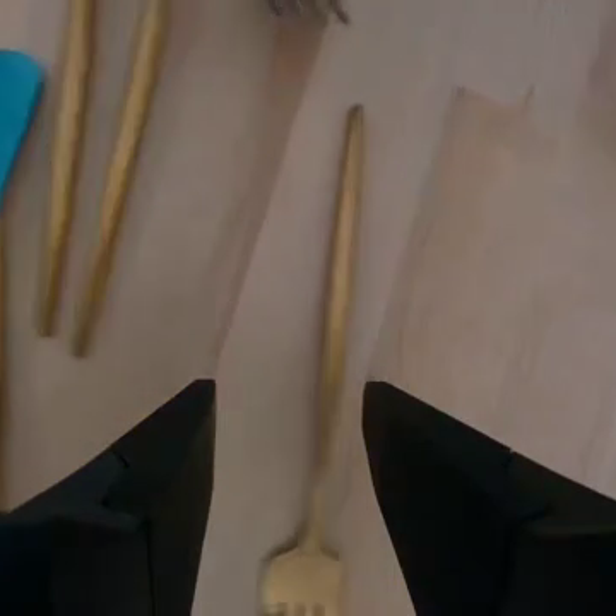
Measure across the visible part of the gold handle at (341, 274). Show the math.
True size ≈ 13.8 cm
Opposite edges: (315, 550), (357, 107)
Size in the image = √((357 - 315)² + (550 - 107)²) = 445 px
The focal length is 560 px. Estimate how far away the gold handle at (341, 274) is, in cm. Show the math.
Depth = focal length · true size / size in the image = 560 · 13.8 / 445 = 17.4 cm
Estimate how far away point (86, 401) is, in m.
0.160
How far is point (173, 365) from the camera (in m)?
0.164
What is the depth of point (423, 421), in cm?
8.5
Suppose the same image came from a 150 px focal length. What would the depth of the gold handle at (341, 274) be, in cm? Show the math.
Depth = focal length · true size / size in the image = 150 · 13.8 / 445 = 4.7 cm
